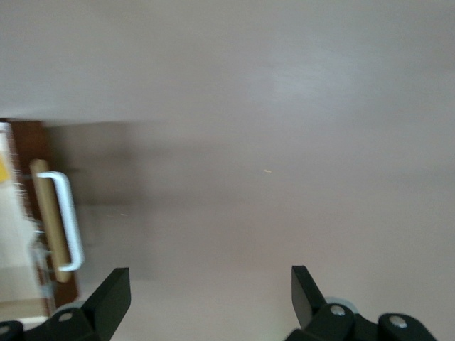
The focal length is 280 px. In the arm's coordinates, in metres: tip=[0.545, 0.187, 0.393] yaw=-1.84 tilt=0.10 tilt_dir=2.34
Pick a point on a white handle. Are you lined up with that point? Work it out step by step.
White handle: pixel (60, 180)
Spot straight below the gripper: (232, 161)
Gap right in the picture ≈ -0.269 m
Gap up in the picture ≈ -0.009 m
Picture right, in the arm's axes = (cos(yaw), sin(yaw)) = (cos(-1.84), sin(-1.84)) = (-0.266, -0.964)
Picture up, in the arm's axes = (-sin(yaw), cos(yaw)) = (0.964, -0.266)
Move = gap right · picture right + gap up · picture up = -0.269 · (-0.266, -0.964) + (-0.009) · (0.964, -0.266) = (0.063, 0.262) m
New position = tip + move = (0.545, 0.187) + (0.063, 0.262) = (0.608, 0.449) m
Length of the move = √(0.063² + 0.262²) = 0.269 m
Lined up (within 0.02 m)? 0.269 ≥ 0.02, so no
